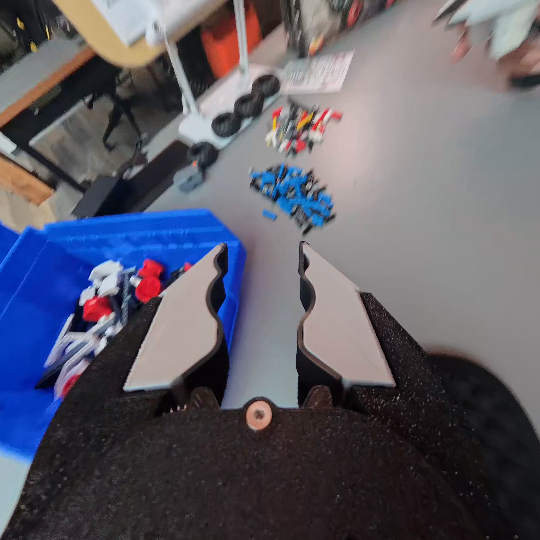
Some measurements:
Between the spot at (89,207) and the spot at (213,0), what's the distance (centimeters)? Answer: roughly 38.3 centimeters
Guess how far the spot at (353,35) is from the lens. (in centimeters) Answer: roughly 45.5 centimeters
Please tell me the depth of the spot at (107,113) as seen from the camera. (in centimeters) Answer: roughly 240.0 centimeters
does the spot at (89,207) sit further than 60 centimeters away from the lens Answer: nope
